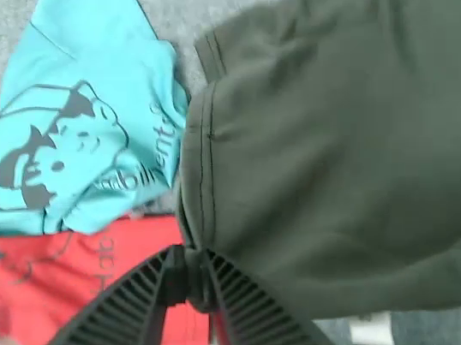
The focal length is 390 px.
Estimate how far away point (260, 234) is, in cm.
24.0
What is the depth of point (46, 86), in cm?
31.0
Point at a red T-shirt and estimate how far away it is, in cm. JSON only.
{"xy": [33, 282], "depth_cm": 29.0}
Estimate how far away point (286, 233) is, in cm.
24.0
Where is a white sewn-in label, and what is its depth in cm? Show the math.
Pixel: (370, 330)
Edges: (350, 335), (390, 329)
Span in pixels = √((390 - 350)² + (335 - 329)²) = 40 px
True span ≈ 2.6 cm
Distance = focal length × true span / span in pixels = 390 × 2.6 / 40 = 25.4 cm
